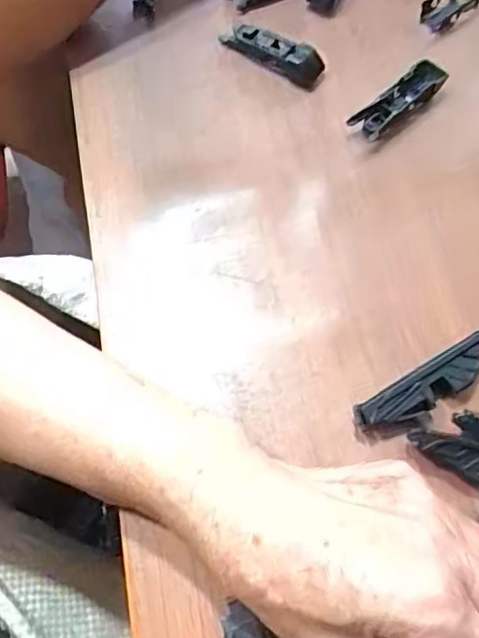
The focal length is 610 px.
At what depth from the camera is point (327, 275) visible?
0.328 metres

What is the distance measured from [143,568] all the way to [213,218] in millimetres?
183

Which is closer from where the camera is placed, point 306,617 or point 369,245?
point 306,617

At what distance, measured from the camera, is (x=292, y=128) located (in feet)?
1.181

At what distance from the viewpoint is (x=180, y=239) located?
0.339 metres

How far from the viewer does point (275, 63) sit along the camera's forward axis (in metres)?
0.370

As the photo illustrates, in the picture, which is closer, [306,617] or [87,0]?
[306,617]

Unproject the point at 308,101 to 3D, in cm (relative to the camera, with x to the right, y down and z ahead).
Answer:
(4.2, -13.2, 36.7)

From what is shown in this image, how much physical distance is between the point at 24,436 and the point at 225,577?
9.7 centimetres

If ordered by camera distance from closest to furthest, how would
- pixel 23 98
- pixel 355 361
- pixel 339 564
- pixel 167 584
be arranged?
pixel 339 564
pixel 167 584
pixel 355 361
pixel 23 98

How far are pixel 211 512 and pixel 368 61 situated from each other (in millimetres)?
296

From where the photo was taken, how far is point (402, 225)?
33.8 centimetres

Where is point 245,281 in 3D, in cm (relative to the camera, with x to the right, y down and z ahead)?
(0.3, -2.0, 32.8)

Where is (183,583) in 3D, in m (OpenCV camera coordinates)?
(-0.024, 0.114, 0.266)

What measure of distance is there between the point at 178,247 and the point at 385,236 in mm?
114

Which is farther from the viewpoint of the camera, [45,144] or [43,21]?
[45,144]

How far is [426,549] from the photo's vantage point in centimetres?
21.4

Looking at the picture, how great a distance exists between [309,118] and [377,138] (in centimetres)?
4.3

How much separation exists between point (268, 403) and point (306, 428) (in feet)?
0.070

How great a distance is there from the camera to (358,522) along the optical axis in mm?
227

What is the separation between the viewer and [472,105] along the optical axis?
1.217ft

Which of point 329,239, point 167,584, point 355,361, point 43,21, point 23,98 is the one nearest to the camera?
point 167,584

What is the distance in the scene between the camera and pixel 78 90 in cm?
37.3
